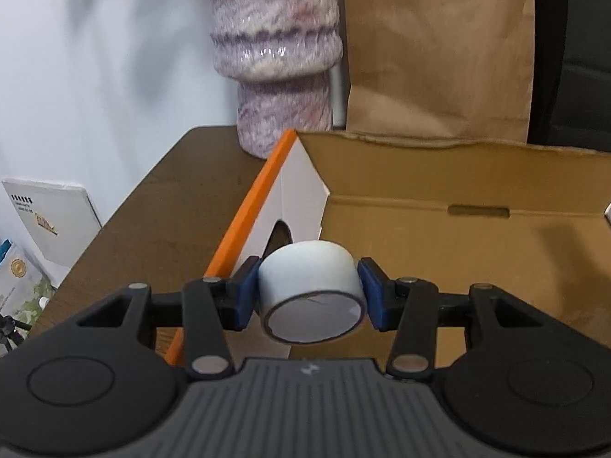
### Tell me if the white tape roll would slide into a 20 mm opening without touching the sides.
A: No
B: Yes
A

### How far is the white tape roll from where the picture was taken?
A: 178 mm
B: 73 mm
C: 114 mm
C

